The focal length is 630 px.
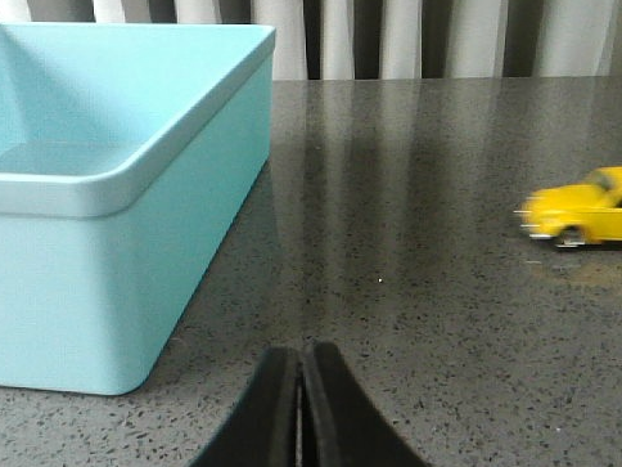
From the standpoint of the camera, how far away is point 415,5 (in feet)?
2.337

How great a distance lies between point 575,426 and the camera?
249 mm

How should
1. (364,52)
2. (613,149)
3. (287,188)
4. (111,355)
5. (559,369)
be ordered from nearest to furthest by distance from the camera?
(111,355)
(559,369)
(287,188)
(613,149)
(364,52)

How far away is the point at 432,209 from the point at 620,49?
0.443 meters

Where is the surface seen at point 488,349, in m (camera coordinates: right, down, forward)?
(0.082, 0.054, 0.293)

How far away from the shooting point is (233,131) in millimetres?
388

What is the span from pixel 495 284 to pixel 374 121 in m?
0.299

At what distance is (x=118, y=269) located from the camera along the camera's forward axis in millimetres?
246

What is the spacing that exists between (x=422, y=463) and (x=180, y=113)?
237mm

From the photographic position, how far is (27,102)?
1.772ft

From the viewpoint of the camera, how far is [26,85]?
0.533 m

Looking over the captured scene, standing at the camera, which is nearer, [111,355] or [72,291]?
[72,291]

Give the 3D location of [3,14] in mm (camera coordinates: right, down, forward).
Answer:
(-360, -256, 743)

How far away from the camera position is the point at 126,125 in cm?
53.9

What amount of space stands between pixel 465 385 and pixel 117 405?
14.7 centimetres

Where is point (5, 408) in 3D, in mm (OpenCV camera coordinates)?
(-127, 72, 265)

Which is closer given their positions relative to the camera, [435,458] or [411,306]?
[435,458]

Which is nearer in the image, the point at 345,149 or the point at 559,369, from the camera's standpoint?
the point at 559,369

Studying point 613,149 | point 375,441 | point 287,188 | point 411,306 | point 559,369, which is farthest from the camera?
point 613,149

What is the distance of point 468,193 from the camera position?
450mm

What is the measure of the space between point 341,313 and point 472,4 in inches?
20.42

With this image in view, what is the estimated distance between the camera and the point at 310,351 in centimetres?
10.6

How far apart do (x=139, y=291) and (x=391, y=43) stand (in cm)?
55.7
